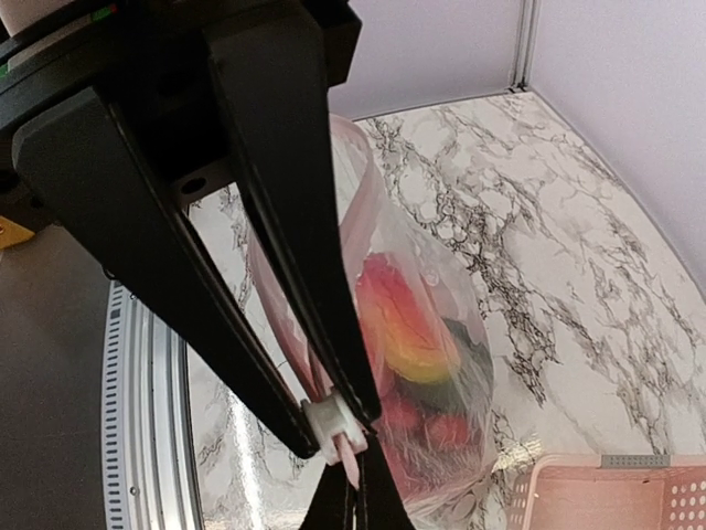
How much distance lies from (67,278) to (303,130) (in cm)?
68.2

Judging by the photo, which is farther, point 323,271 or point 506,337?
point 506,337

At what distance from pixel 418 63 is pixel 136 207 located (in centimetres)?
74.0

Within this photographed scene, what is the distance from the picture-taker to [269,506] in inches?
13.01

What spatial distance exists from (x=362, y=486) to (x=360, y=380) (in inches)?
0.95

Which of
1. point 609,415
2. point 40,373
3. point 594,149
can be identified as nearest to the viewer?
point 609,415

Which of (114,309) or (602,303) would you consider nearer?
(602,303)

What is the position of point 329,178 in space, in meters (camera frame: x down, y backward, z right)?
(-0.014, -0.064, -0.003)

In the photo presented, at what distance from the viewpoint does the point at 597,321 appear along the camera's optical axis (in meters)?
0.394

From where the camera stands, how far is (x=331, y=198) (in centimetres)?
6.4

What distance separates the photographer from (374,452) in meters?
0.083

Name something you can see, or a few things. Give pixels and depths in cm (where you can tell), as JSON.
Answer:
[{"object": "slider", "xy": [332, 427]}, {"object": "bag", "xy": [447, 364]}, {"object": "strip", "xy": [346, 457], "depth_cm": 7.6}]

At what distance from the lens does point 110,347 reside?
459 millimetres

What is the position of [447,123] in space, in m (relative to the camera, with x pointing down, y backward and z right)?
(-0.249, -0.638, 0.186)

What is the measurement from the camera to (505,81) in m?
0.730

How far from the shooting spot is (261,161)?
59 millimetres

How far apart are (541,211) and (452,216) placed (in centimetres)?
13.6

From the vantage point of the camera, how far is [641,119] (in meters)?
0.450
